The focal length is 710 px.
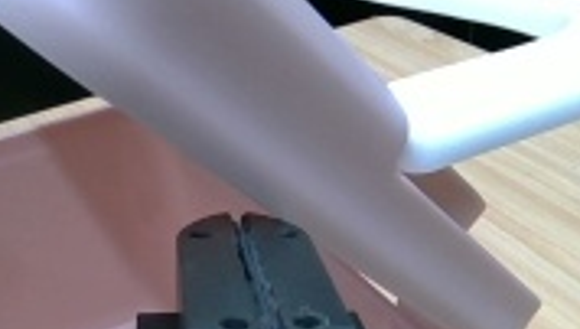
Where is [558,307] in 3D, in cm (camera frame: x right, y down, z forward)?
(13.6, 7.5, 38.5)

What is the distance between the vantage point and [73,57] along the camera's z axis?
86mm

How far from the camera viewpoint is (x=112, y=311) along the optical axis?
1.160ft

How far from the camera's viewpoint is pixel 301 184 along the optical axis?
0.372 ft

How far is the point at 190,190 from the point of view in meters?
0.331

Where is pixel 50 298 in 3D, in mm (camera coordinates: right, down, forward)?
(-117, 65, 331)

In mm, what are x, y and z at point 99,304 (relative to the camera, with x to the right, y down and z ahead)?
(-97, 71, 348)

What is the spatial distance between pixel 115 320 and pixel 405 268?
0.814ft

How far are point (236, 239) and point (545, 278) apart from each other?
1.111 ft

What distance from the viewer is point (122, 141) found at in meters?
0.317

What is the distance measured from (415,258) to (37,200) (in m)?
0.212

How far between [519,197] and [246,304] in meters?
0.419

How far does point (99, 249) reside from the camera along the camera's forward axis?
335 millimetres

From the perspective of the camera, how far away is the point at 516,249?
428 mm

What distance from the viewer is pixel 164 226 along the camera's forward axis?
34.4 cm

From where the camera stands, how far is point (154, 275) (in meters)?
0.356
